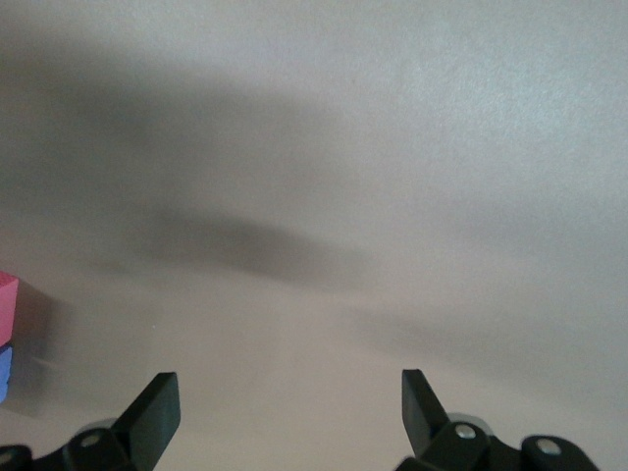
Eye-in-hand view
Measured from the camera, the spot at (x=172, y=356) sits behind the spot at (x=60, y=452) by 19.8 centimetres.
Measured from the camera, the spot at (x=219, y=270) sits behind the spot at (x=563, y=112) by 4.7 centimetres.
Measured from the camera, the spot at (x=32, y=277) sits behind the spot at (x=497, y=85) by 6.0 centimetres.
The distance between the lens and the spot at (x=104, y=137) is 24.3 centimetres.
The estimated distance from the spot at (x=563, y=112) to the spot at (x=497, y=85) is 4.3 centimetres.
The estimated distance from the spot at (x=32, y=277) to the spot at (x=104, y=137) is 12.6 centimetres.
